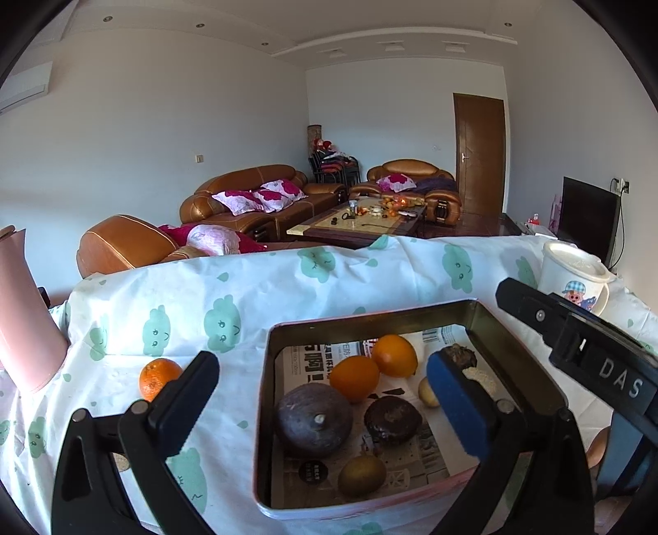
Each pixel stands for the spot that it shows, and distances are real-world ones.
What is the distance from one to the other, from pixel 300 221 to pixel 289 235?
93.1 centimetres

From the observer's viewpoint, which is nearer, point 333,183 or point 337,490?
point 337,490

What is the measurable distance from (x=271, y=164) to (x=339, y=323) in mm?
3732

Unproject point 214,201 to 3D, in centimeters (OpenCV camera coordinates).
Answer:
(-106.9, -79.5, 225.1)

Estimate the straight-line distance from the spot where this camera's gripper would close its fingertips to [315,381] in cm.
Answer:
8.9

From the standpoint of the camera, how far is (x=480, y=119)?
2.875 metres

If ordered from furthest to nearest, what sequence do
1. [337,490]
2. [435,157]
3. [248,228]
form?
[435,157]
[248,228]
[337,490]

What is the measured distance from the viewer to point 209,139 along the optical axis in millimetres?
2397

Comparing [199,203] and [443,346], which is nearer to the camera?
[443,346]

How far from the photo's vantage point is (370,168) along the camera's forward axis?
13.295 ft

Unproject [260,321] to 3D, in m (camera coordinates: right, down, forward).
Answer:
(-0.065, 0.043, 0.261)

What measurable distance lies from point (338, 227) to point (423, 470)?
1.630m

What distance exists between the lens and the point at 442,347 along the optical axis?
220 mm

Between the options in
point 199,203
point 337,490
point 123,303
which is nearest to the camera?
point 337,490

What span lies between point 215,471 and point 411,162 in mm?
4151

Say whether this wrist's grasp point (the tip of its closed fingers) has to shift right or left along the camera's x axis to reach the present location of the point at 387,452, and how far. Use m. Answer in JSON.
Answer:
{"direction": "right", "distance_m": 0.045}

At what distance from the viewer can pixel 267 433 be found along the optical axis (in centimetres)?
13.8

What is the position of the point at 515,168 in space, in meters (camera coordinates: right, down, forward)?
(3.076, -1.797, 2.791)

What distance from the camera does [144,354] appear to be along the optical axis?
0.233 m

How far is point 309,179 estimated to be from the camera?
4194mm

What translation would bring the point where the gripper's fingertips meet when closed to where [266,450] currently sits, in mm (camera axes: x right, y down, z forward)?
(-34, 70, -2)

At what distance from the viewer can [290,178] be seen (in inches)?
133.53

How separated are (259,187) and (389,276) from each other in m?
2.925

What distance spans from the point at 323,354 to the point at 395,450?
0.108 m

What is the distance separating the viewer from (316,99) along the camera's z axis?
150.11 inches

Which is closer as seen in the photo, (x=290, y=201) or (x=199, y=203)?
(x=199, y=203)

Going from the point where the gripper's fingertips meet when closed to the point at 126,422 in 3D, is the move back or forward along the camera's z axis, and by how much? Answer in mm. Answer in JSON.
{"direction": "back", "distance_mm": 82}
